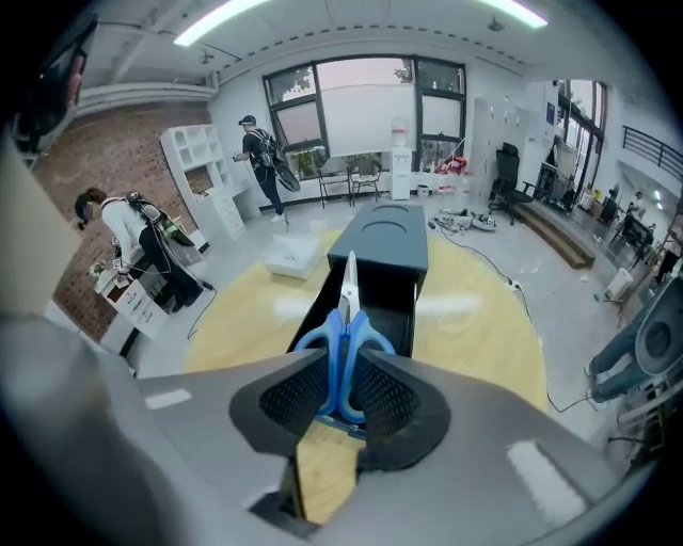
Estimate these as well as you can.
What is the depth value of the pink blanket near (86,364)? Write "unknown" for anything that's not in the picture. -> unknown
